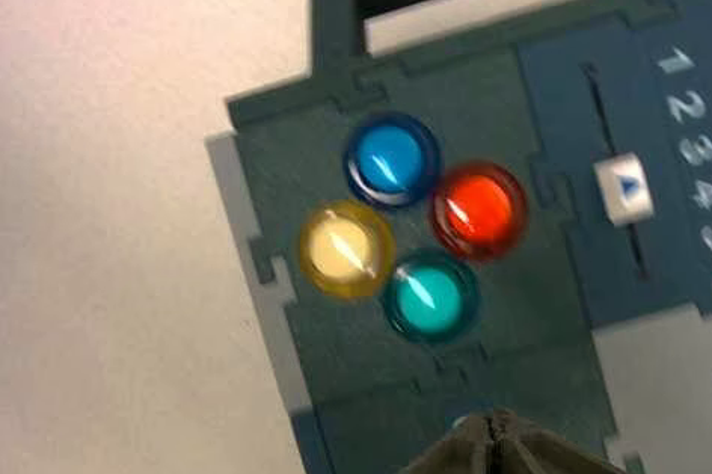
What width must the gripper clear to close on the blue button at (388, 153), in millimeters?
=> Somewhere near 22 mm.
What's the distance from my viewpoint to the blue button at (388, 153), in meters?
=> It's roughly 0.208 m from the lens.
